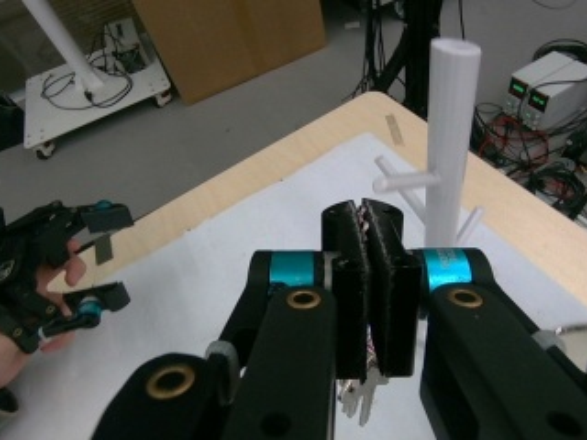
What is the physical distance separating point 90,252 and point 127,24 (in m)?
1.889

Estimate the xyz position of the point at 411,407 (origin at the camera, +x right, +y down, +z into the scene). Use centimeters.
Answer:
(9.5, 15.1, 31.5)

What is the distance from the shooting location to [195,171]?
1562 millimetres

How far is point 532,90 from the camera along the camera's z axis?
121.3 cm

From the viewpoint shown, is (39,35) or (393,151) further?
(39,35)

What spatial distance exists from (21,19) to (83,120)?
77.6 cm

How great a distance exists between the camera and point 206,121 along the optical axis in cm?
174.4

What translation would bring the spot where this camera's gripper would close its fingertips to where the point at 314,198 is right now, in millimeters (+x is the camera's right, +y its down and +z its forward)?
(10, -32, 365)

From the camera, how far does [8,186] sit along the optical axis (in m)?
1.770

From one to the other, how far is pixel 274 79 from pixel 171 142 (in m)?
0.542

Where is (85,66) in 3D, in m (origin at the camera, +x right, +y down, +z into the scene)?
(-0.932, -0.689, 1.838)

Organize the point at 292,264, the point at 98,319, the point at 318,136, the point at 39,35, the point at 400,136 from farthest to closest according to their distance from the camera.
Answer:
1. the point at 39,35
2. the point at 318,136
3. the point at 400,136
4. the point at 98,319
5. the point at 292,264

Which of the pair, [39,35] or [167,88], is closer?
[167,88]

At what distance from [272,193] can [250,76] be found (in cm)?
150.8

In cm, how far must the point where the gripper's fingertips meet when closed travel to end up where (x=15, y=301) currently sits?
29.7

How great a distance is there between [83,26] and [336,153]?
207.2cm

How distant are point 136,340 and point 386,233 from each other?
15.32 inches

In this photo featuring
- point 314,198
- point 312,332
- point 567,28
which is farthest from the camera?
point 567,28

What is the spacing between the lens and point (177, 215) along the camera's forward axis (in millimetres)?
539

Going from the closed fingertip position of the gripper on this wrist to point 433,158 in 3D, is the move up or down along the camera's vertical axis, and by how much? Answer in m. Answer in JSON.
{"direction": "up", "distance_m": 0.037}

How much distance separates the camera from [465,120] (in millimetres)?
173

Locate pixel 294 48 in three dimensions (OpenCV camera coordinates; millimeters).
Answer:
(6, -799, 1855)

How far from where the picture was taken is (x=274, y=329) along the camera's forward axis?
0.205 feet

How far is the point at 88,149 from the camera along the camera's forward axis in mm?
1808

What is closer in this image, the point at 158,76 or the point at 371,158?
the point at 371,158

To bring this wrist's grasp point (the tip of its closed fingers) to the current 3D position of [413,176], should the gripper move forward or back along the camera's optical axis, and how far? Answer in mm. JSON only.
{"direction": "forward", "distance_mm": 81}

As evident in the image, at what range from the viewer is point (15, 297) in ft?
0.996
